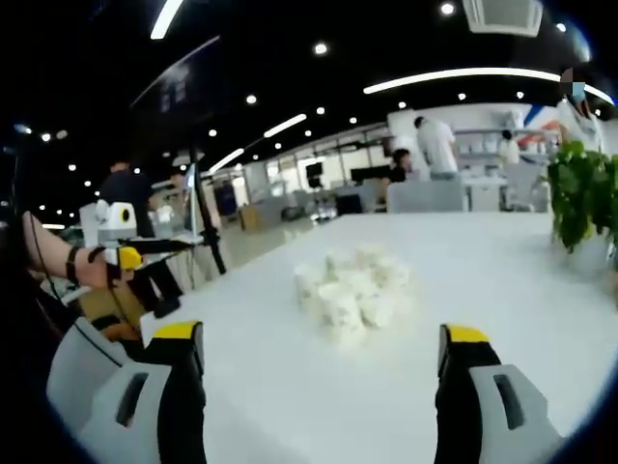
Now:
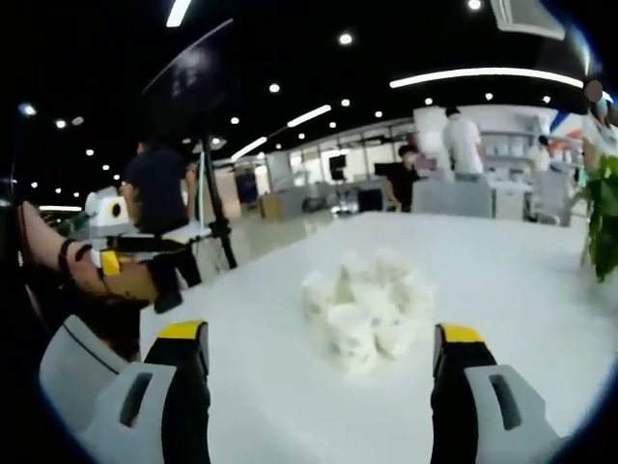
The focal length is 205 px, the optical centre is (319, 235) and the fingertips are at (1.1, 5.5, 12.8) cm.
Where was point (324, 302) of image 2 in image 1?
[314, 285]
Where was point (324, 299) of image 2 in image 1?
[314, 283]
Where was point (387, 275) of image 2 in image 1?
[367, 261]
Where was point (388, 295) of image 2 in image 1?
[369, 277]
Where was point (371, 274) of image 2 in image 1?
[352, 261]
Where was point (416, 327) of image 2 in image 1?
[395, 301]
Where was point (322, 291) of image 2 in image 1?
[311, 277]
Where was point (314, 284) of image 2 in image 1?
[304, 273]
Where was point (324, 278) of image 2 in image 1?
[313, 269]
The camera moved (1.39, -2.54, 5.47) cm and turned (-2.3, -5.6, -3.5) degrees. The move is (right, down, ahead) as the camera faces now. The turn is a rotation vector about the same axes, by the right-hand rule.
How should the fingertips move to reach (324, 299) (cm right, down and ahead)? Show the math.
Same point in image 1: (314, 283)
Lens distortion: small
Without the rotation = (314, 283) rotated by (2.3, 5.6, 3.5) degrees = (331, 275)
Parallax in y = 275 - 299 = -24 px
Pixels from centre = 275 - 235 = 40 px
Depth = (focal length · move down - pixels from centre · move ahead) / parallax = (205 · (-2.54) - 40 · 5.47) / (-24) = (-520.7 - 218.8) / (-24) = -739.5 / (-24) = 30.8 cm
Right of the camera ≈ 0.8 cm
Down from the camera ≈ 9.9 cm
Offset = (right, down, depth) - fingertips = (0.8, 9.9, 30.8) - (1.1, 5.5, 12.8) = (-0.3, 4.4, 18.0) cm
Between the fingers? no
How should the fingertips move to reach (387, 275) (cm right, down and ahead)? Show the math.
Same point in image 1: (367, 261)
Lens distortion: small
Without the rotation = (367, 261) rotated by (2.3, 5.6, 3.5) degrees = (387, 257)
Parallax in y = 257 - 275 = -18 px
Pixels from centre = 257 - 235 = 22 px
Depth = (focal length · move down - pixels from centre · move ahead) / parallax = (205 · (-2.54) - 22 · 5.47) / (-18) = (-520.7 - 120.34) / (-18) = -641.04 / (-18) = 35.6 cm
Right of the camera ≈ 12.4 cm
Down from the camera ≈ 7.3 cm
Offset = (right, down, depth) - fingertips = (12.4, 7.3, 35.6) - (1.1, 5.5, 12.8) = (11.3, 1.8, 22.8) cm
Between the fingers? no
